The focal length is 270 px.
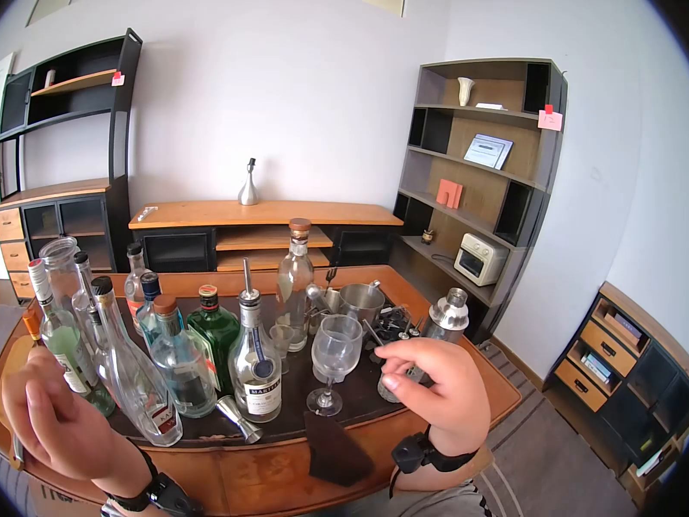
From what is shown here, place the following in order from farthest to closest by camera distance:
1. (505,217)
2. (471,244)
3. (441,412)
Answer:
(471,244)
(505,217)
(441,412)

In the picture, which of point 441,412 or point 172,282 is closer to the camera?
point 441,412

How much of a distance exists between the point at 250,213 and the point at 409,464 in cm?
159.7

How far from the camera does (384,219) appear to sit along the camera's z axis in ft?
6.246

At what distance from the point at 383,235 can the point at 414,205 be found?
44.6cm

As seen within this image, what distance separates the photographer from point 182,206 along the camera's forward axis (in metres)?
1.354

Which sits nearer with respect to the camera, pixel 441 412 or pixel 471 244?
pixel 441 412

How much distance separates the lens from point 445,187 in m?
1.949

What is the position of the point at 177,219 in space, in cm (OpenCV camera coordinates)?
(-91.9, -21.1, 124.1)

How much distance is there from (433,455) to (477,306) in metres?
1.579

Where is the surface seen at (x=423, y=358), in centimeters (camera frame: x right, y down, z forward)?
(6.5, 8.2, 20.0)

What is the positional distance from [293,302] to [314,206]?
1.345 meters

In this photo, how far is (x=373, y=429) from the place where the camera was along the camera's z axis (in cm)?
40.6

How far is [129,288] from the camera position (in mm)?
419

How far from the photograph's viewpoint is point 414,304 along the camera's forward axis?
0.845 m

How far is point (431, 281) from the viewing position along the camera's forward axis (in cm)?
204.8

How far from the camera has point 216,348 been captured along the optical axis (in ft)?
1.175

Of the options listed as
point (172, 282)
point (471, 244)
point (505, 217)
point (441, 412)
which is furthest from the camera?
point (471, 244)

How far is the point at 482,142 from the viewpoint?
64.46 inches

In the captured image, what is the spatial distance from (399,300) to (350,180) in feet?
3.873

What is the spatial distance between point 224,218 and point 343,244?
0.806m

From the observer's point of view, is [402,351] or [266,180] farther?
[266,180]

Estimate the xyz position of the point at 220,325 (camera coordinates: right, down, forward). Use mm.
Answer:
(-201, 109, 387)
